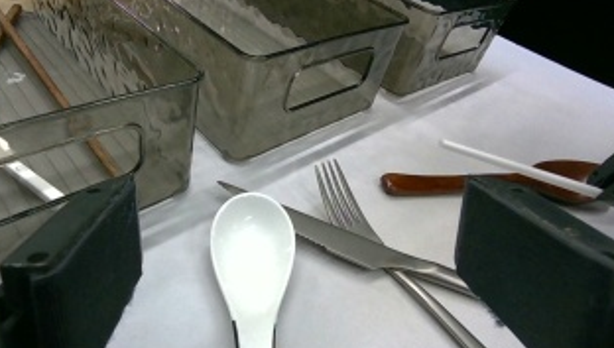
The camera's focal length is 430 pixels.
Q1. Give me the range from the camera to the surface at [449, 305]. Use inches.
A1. The camera is 9.0 in from the surface at [449, 305].

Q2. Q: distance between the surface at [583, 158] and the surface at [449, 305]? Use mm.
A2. My estimate is 232 mm.

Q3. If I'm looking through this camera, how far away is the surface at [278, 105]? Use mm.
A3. The depth is 259 mm.

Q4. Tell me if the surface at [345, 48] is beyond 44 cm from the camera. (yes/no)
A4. No

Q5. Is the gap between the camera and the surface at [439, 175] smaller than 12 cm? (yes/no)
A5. No

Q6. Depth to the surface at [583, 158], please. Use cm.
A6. The camera is 37.9 cm from the surface at [583, 158].

